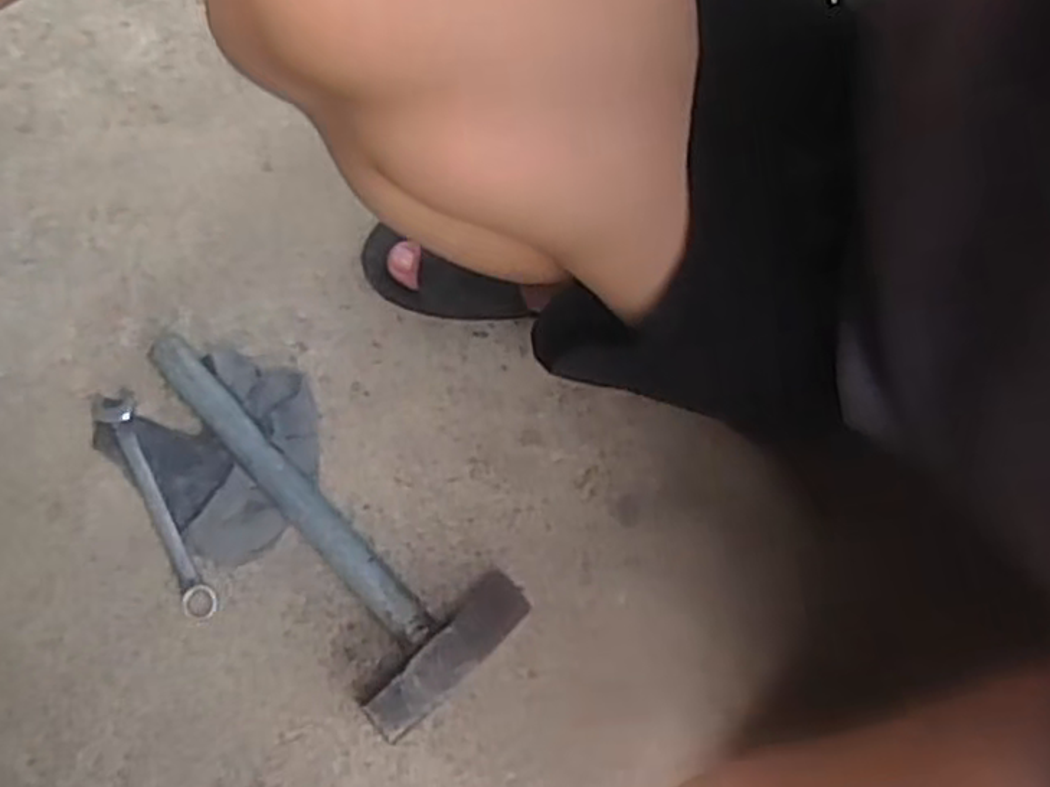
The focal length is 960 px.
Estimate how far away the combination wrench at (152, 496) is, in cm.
64.7
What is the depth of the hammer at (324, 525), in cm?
63.3
